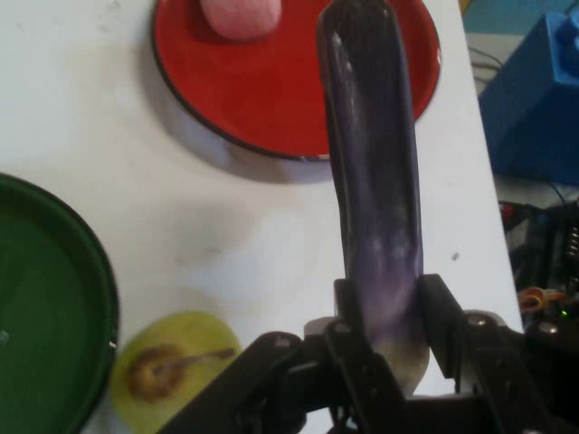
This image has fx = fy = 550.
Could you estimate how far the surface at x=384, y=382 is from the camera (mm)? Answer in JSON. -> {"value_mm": 108}
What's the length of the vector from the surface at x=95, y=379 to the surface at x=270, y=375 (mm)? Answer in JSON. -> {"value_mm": 242}
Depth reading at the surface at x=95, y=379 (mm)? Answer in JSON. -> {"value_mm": 327}
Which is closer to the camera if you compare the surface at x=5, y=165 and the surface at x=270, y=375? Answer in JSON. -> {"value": "surface at x=270, y=375"}
